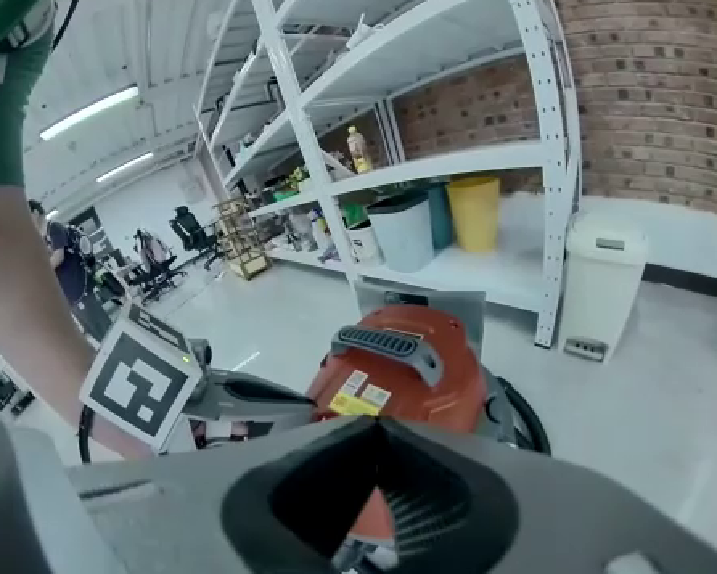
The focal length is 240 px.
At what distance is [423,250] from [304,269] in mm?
1339

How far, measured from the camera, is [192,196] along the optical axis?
554.7cm

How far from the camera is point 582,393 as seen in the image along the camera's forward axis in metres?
0.47

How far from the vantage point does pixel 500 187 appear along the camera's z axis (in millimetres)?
1079

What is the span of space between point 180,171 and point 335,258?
6.43 metres

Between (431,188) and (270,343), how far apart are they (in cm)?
109.1

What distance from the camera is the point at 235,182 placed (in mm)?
2471

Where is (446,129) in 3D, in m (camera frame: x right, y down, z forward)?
(0.455, -0.856, 1.132)

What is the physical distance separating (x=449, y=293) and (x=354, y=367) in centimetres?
21.9

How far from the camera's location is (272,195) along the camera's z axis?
1.89 metres

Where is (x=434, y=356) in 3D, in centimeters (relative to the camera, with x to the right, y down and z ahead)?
(8.0, 7.2, 23.9)

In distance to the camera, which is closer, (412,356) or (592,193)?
(412,356)

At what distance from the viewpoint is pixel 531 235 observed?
943 mm

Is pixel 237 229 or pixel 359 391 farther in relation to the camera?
pixel 237 229

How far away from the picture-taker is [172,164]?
5.05m

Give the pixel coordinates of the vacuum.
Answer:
[401,362]

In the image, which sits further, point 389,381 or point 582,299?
point 582,299

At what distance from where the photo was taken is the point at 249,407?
0.583 feet
